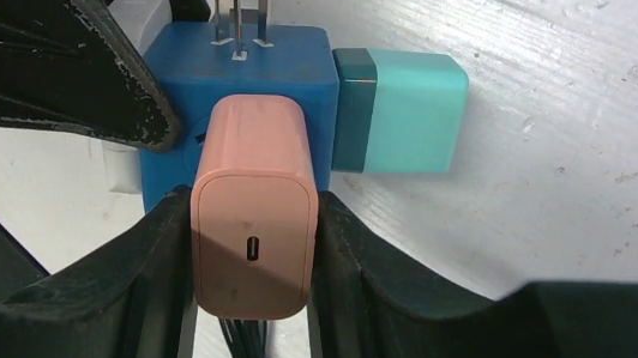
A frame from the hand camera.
Input: the pink plug at x=253, y=190, width
I need it in centimetres. Round it. Write numbers in words.
Output: three centimetres
Input: longest dimension the pink plug at x=253, y=190
I need it in centimetres. Round it. Write numbers in words.
Output: six centimetres
Input: What's the length of the vector from the pink plug at x=253, y=190 to the teal plug at x=402, y=103? I need it in centimetres. Round it. Write numbers in words.
Output: eight centimetres
